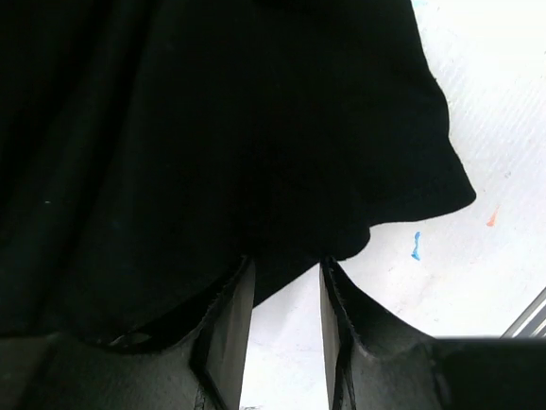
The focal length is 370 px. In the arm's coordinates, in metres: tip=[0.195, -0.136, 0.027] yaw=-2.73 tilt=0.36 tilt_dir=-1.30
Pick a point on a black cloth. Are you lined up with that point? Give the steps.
Black cloth: at (202, 115)
Going straight down, the gripper lands at: (287, 242)
Gap right in the picture ≈ -0.030 m
Gap up in the picture ≈ 0.054 m
Picture right, in the arm's axes = (cos(yaw), sin(yaw)) = (cos(-2.73), sin(-2.73)) = (-0.916, -0.400)
Picture up, in the arm's axes = (-sin(yaw), cos(yaw)) = (0.400, -0.916)
Move = gap right × picture right + gap up × picture up = -0.030 × (-0.916, -0.400) + 0.054 × (0.400, -0.916) = (0.049, -0.037) m
Goal = tip + move = (0.195, -0.136) + (0.049, -0.037) = (0.244, -0.173) m
Length of the move = √(0.049² + (-0.037)²) = 0.061 m
Lined up (within 0.02 m)? 0.061 ≥ 0.02, so no
